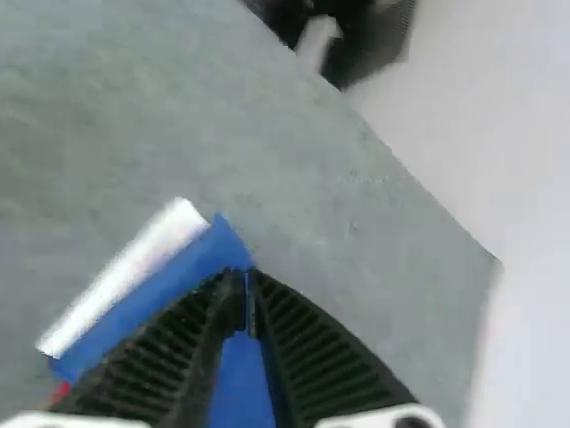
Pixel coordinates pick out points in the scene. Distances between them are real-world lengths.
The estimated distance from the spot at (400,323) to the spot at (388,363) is 43 millimetres.
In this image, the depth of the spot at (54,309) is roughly 292 millimetres.
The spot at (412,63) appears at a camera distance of 1003 millimetres.
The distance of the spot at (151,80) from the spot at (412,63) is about 782 millimetres.
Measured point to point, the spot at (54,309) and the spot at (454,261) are 430 millimetres apart.
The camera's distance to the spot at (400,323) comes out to 477 millimetres.
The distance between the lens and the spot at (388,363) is 459 millimetres.
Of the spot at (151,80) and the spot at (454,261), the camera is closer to the spot at (151,80).
